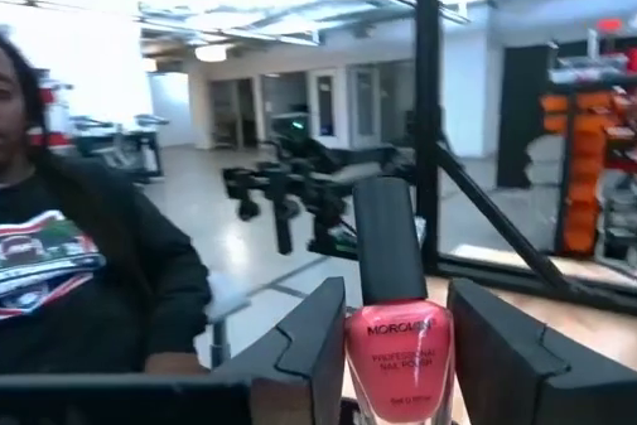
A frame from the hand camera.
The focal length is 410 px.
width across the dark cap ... 15 millimetres
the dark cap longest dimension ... 32 millimetres
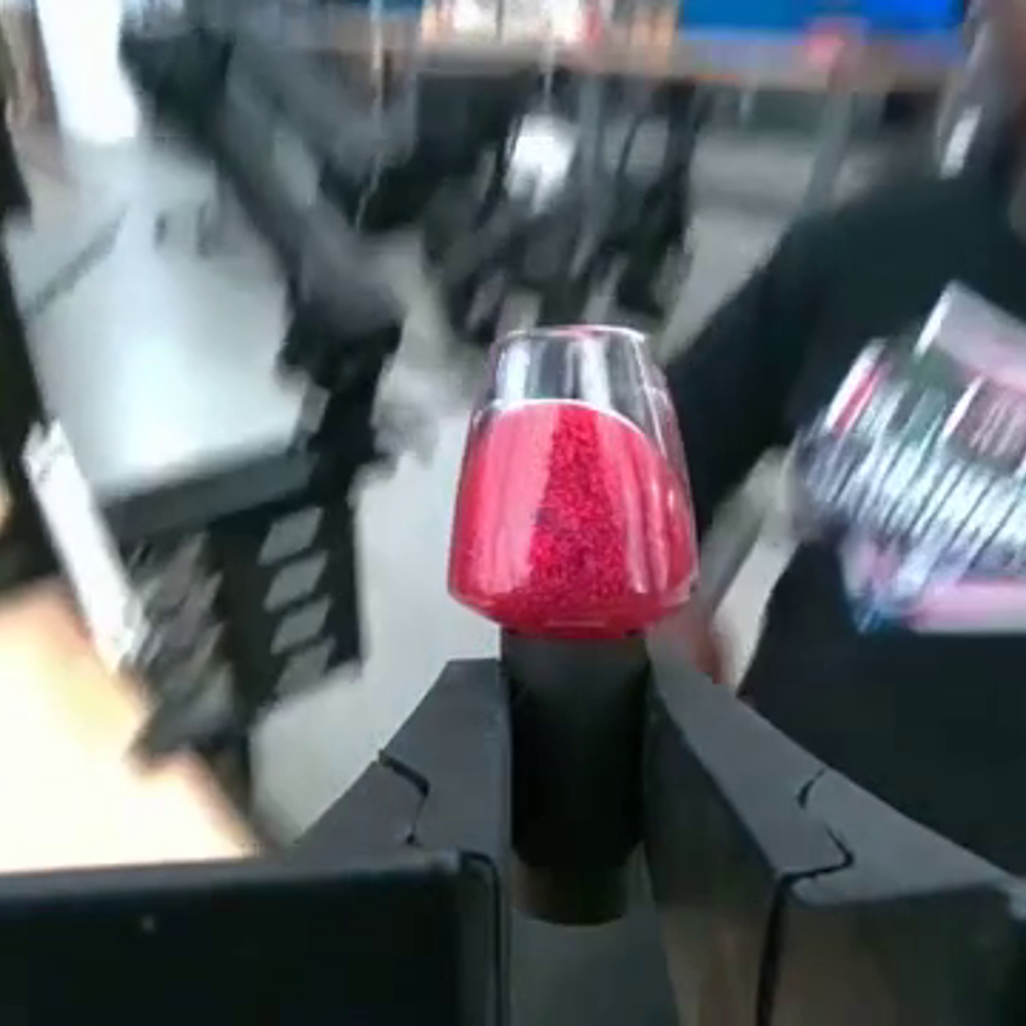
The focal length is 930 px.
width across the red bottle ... 22 millimetres
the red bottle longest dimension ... 31 millimetres
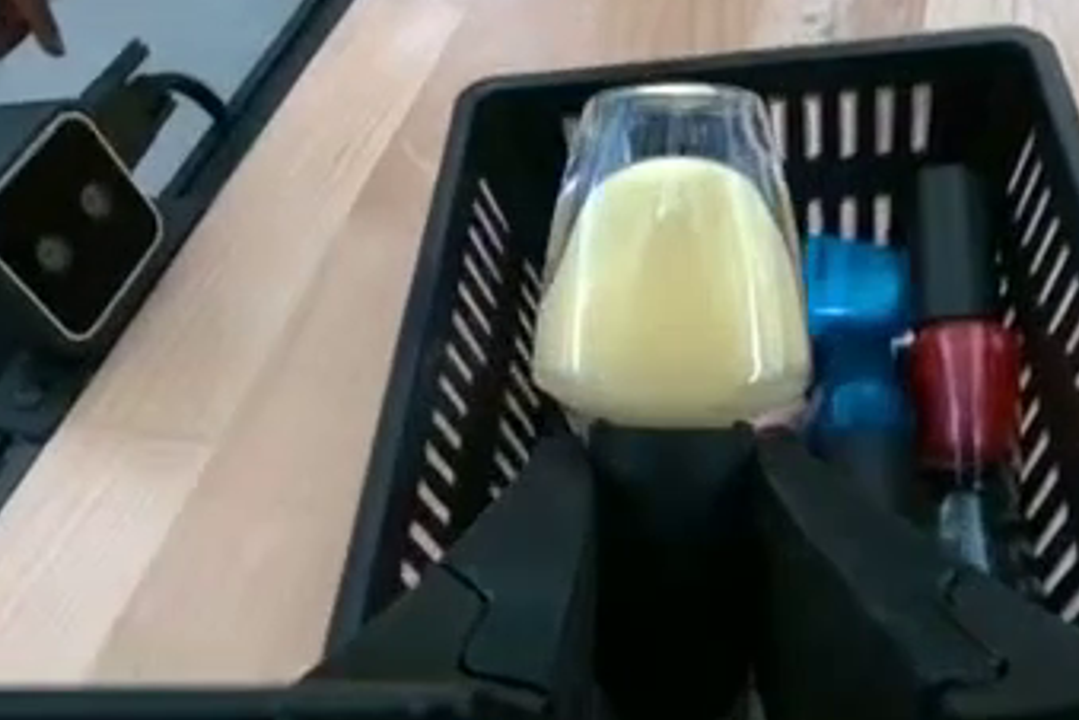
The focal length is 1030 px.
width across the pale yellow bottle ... 25 millimetres
